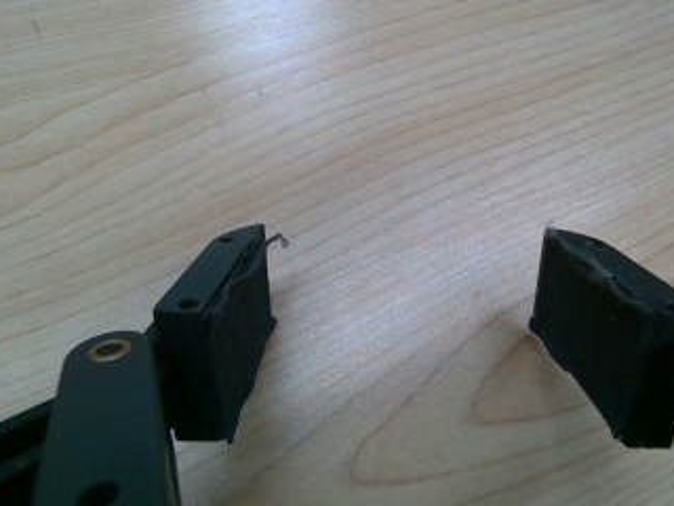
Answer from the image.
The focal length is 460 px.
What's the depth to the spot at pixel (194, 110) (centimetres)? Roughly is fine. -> ~14 cm
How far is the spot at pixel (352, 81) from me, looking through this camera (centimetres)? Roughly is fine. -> ~15 cm
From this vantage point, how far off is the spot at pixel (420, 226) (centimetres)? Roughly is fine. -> ~12 cm
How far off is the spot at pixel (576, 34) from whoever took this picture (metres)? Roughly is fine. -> ~0.16 m
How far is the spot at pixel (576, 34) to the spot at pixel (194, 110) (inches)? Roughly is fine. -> ~5 in
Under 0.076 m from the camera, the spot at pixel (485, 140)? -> No
